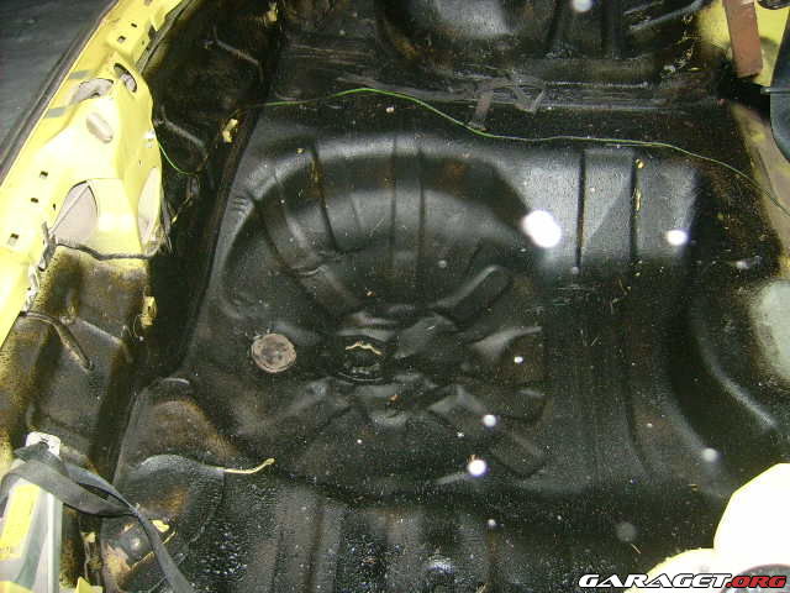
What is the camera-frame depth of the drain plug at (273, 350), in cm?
100.0
